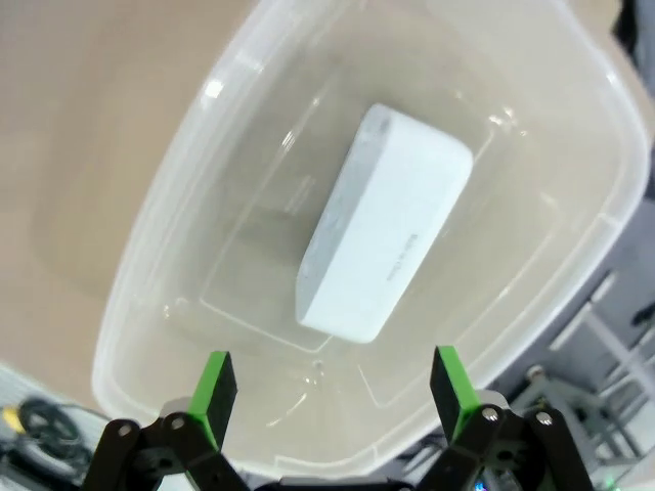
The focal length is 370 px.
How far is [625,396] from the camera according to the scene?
1.76 meters

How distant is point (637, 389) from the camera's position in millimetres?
1734

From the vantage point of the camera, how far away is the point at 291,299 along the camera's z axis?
0.29 meters

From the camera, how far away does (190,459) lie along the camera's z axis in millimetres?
83

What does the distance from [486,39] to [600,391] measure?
2.69 meters

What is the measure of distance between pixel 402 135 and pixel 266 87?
9.8 cm

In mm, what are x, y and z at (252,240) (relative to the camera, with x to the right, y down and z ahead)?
(-54, -9, 262)

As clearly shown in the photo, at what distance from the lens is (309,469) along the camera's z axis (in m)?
0.26

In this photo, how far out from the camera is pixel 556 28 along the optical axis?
0.12m

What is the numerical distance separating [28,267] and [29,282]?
1.7cm

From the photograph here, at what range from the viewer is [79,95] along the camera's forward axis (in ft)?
0.64

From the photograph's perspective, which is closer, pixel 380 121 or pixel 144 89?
pixel 380 121

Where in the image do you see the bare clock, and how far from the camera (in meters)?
[383,236], 0.189 meters

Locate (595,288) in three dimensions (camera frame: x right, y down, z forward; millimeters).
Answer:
(1382, 187, 1582)

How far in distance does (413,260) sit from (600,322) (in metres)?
2.13

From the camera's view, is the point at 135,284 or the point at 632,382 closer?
the point at 135,284

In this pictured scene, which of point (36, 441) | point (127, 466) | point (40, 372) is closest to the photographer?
point (127, 466)

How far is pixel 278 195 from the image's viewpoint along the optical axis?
0.25 m
